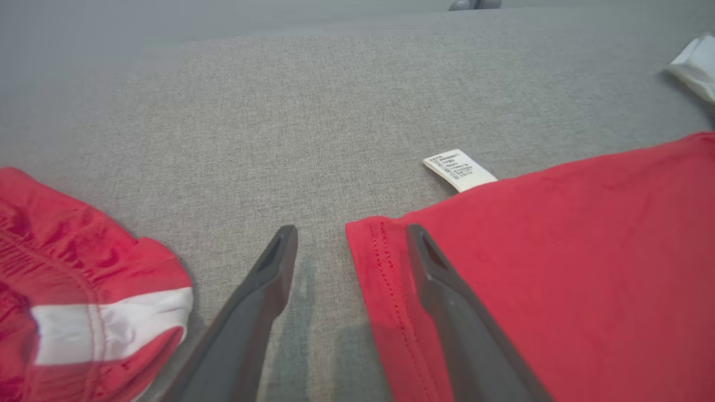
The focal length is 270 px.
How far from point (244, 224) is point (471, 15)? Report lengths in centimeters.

28.5 cm

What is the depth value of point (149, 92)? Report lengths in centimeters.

21.3 cm

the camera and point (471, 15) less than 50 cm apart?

yes

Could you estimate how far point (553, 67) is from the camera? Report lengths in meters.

0.215 m

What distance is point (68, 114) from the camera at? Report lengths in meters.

0.205 m

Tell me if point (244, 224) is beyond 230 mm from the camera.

no

